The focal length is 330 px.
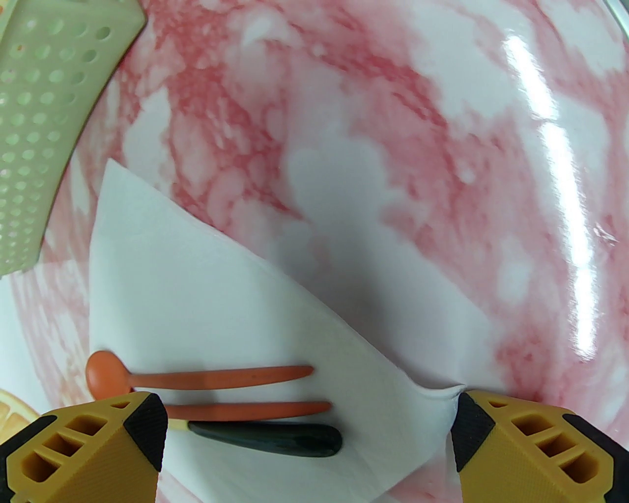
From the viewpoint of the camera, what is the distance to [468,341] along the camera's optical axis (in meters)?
0.087

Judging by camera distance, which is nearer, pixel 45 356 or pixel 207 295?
pixel 207 295

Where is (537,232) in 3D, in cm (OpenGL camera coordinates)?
(6.3, 0.6, -7.3)

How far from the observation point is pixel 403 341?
9.6cm

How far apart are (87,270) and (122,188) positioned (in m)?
0.076

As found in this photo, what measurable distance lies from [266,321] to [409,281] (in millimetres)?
53

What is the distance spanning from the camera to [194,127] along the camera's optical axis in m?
0.119

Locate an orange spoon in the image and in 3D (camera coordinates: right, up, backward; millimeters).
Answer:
(197, 379), at (-50, -58, -138)

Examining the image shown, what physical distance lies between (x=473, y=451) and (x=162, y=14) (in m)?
0.222

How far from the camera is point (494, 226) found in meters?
0.079

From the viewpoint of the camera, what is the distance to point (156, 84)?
12.7 cm

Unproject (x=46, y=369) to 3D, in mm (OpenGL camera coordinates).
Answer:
(-358, -160, -318)

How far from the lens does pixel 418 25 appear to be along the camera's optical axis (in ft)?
0.251

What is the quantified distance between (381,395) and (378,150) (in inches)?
3.08

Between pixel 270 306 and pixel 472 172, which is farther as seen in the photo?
pixel 270 306

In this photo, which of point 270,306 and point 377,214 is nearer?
point 377,214

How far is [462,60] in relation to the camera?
7.4 centimetres

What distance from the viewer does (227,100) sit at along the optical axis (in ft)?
0.363
